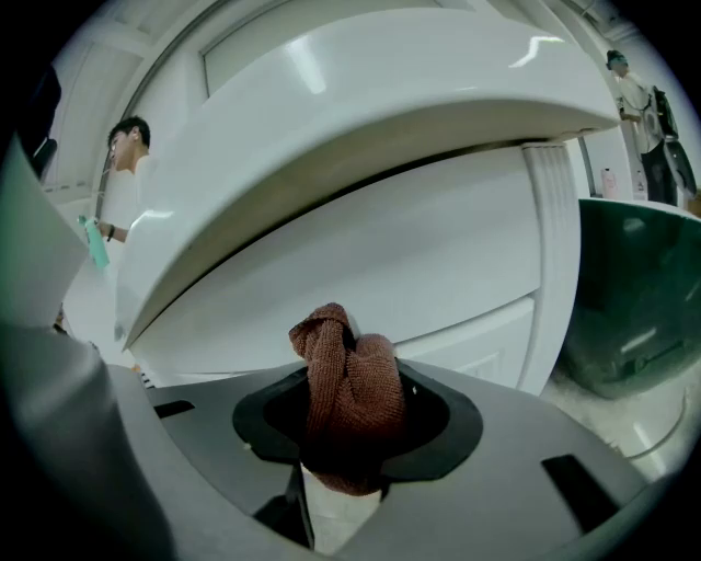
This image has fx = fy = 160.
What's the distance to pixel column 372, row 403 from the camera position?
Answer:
roughly 2.7 in
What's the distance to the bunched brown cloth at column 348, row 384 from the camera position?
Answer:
roughly 3.0 in
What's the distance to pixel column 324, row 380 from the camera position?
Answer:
roughly 2.8 in
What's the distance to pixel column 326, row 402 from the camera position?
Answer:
roughly 2.7 in
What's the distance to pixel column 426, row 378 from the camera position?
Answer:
roughly 2.8 in
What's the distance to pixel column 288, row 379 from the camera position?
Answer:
roughly 2.8 in
